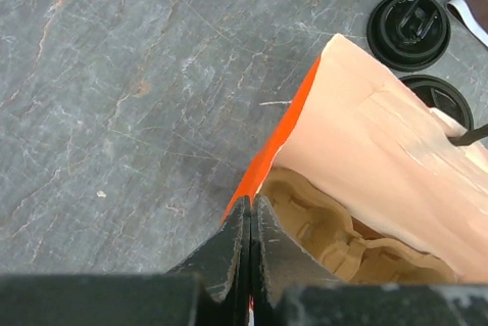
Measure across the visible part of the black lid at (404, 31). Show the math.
Physical span ≈ 8.6 cm
Edges: (367, 31), (449, 31)
Apparent span = 449 - 367 = 82 px
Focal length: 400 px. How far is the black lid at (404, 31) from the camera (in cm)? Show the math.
Depth = focal length * physical span / apparent span = 400 * 8.6 / 82 = 42.0 cm
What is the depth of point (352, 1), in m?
0.450
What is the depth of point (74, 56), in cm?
46.1
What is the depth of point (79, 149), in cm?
44.8
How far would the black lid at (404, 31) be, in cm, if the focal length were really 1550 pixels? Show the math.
Depth = focal length * physical span / apparent span = 1550 * 8.6 / 82 = 162.6 cm
